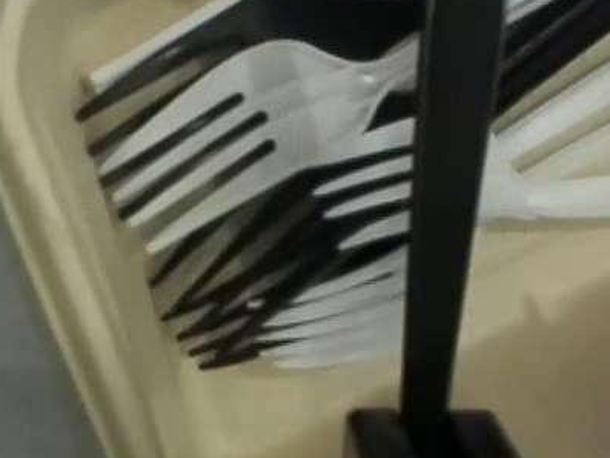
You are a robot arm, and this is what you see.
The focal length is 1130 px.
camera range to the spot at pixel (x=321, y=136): 8.1 in.
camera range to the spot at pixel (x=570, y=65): 9.9 in.
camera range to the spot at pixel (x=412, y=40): 8.7 in.
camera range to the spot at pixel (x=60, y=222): 6.4 in.
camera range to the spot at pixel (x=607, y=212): 10.1 in.
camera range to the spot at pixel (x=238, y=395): 9.6 in.
